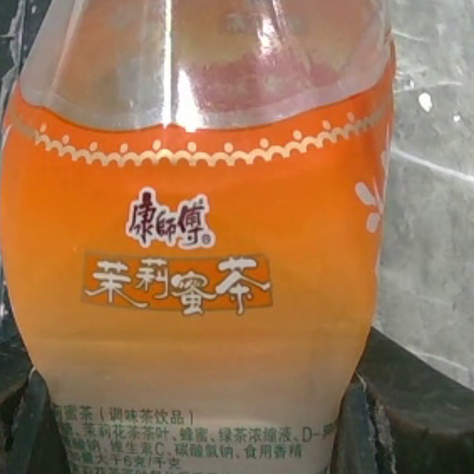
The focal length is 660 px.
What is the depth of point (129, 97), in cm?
8.2
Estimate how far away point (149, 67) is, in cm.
8.3
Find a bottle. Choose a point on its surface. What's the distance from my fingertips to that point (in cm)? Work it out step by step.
Where the fingertips would meet: at (211, 285), depth ≈ 14.9 cm
Bottle: at (201, 106), depth ≈ 8.0 cm
Forward = object depth − fingertip depth = 8.0 − 14.9 = -6.9 cm
Right of the fingertips ≈ 0.1 cm
Down from the fingertips ≈ -3.0 cm
Distance = √(forward² + right² + down²) = √((-6.9)² + 0.1² + (-3.0)²) = 7.5 cm
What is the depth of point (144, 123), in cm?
8.0
